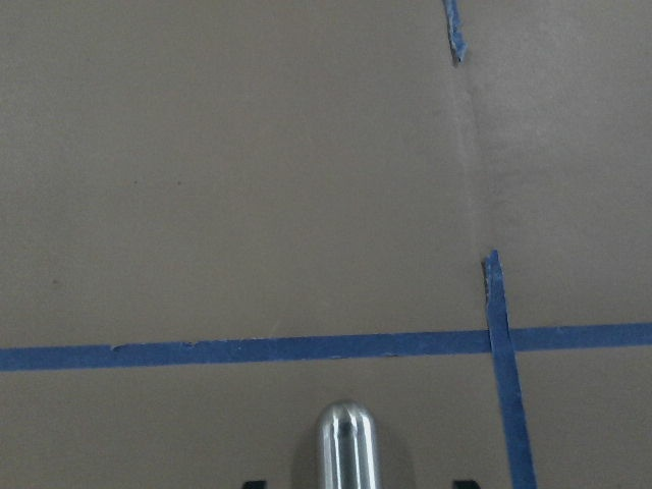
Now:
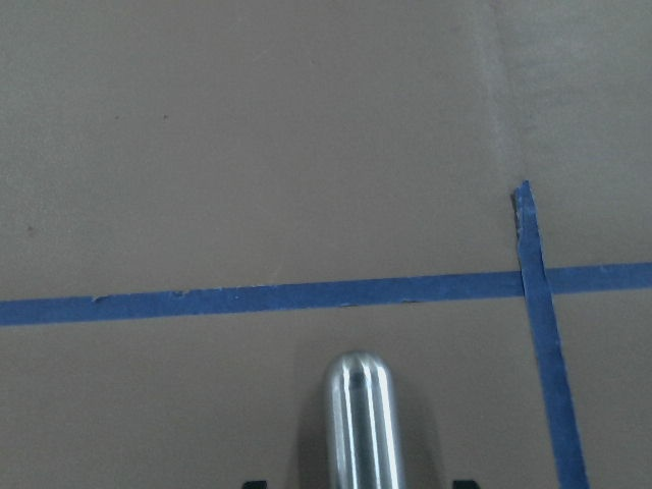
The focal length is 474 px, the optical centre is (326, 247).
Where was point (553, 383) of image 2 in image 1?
[514, 431]
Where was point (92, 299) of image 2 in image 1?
[110, 347]
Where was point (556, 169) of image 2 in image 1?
[521, 240]
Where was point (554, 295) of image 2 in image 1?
[517, 353]
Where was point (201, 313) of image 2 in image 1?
[208, 362]
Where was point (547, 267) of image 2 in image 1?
[511, 327]
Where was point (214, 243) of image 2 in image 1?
[221, 299]
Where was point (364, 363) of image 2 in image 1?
[351, 413]
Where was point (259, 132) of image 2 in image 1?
[262, 199]
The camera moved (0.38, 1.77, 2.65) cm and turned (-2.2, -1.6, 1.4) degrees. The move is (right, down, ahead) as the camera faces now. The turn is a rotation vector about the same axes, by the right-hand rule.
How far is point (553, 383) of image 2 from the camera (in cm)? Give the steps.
In image 1: (514, 431)
Lens distortion: small
With the camera's turn undone = (514, 431) rotated by (2.2, 1.6, -1.4) degrees = (531, 408)
Shift in y = 408 - 383 = 25 px
Pixels from centre = 408 - 247 = 161 px
Depth = (focal length · move down - pixels from centre · move ahead) / shift = (474 · 1.77 - 161 · 2.65) / 25 = (838.98 - 426.65) / 25 = 412.33 / 25 = 16.5 cm
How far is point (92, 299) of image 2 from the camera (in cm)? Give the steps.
In image 1: (110, 347)
Lens distortion: small
With the camera's turn undone = (110, 347) rotated by (2.2, 1.6, -1.4) degrees = (130, 332)
Shift in x = 130 - 92 = 38 px
Pixels from centre = 130 - 326 = -196 px
Depth = (focal length · move right - pixels from centre · move ahead) / shift = (474 · 0.38 - (-196) · 2.65) / 38 = (180.12 - (-519.4)) / 38 = 699.52 / 38 = 18.4 cm
